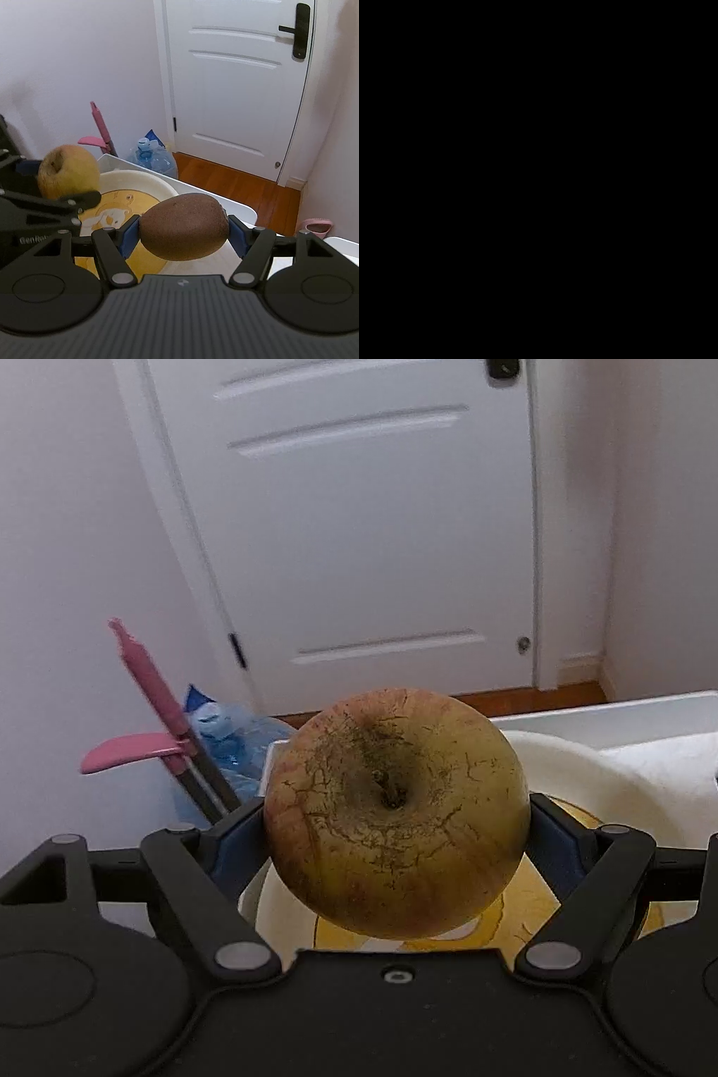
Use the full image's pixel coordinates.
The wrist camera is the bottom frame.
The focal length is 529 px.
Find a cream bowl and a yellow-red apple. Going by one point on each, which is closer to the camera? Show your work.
Cream bowl: at (611, 782), depth ≈ 24.6 cm
Yellow-red apple: at (398, 812), depth ≈ 12.1 cm
Depths: 12.1 < 24.6
Answer: yellow-red apple
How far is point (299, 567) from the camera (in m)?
1.171
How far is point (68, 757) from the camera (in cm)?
68.9
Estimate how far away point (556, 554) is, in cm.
116.0
